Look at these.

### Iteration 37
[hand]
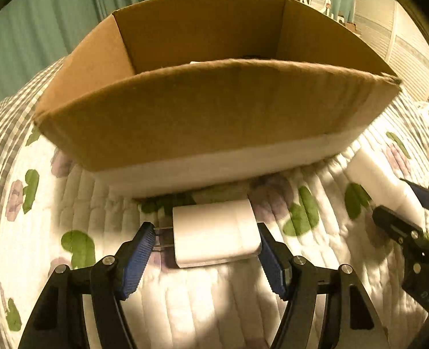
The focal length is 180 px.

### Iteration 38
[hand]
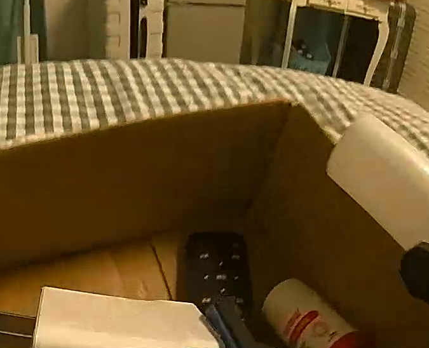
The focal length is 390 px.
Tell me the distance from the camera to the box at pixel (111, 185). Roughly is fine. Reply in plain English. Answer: Depth: 22 centimeters.
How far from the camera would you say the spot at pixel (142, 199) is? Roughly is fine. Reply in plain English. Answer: Depth: 24 centimeters.
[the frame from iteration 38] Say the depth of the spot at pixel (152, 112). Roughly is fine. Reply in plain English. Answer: I'd estimate 39 centimeters.
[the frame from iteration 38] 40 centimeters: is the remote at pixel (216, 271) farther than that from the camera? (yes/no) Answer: no
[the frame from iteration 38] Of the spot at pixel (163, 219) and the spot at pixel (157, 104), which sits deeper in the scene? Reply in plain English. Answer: The spot at pixel (157, 104) lies farther out.
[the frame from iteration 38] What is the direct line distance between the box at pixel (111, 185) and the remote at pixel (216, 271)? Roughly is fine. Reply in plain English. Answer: It comes to 9 centimeters.
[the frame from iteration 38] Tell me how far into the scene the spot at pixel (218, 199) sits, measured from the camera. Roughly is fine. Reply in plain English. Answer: Maybe 28 centimeters.
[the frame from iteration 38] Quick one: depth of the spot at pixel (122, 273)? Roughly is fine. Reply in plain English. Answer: 25 centimeters.
